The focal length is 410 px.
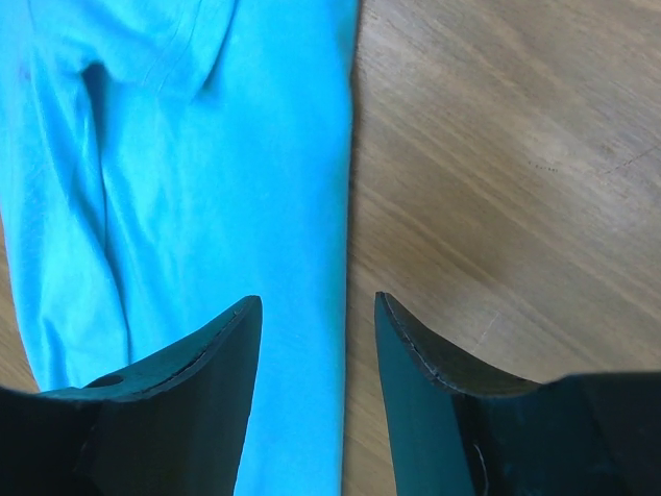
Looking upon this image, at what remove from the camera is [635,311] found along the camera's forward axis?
0.153m

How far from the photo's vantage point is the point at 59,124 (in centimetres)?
20.8

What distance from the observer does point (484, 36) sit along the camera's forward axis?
0.472 feet

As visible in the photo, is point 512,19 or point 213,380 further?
point 512,19

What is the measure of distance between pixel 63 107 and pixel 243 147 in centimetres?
10.2

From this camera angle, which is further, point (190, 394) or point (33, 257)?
point (33, 257)

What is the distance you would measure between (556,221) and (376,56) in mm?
92

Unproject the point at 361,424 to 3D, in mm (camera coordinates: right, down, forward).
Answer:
(16, 92, 212)

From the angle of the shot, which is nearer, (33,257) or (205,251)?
(205,251)

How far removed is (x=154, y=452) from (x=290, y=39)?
149 mm

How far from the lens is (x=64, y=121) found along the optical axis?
0.682ft

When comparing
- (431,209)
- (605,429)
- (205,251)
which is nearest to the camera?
(605,429)

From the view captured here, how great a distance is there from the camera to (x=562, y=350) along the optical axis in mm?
166

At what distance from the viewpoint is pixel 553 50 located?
0.138m

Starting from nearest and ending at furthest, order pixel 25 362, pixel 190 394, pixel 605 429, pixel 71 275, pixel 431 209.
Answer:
pixel 605 429 < pixel 190 394 < pixel 431 209 < pixel 71 275 < pixel 25 362

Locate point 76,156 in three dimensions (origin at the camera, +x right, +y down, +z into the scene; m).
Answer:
(-0.131, -0.047, 0.211)

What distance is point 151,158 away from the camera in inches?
7.95

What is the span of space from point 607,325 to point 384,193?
3.98 inches

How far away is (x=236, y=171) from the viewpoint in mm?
186

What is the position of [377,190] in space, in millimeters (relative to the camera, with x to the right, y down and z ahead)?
(20, -24, 173)

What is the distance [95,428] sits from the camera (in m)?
0.048

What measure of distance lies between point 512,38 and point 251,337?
13.4 cm

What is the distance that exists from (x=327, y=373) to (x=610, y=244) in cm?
13.0
